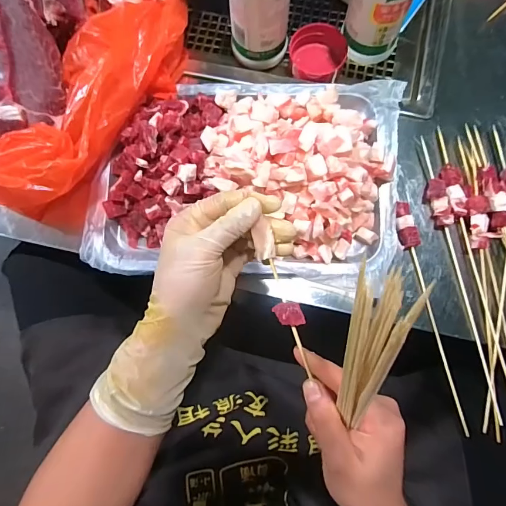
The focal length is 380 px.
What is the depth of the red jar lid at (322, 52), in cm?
44.2
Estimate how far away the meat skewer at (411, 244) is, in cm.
37.9
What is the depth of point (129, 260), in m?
0.343
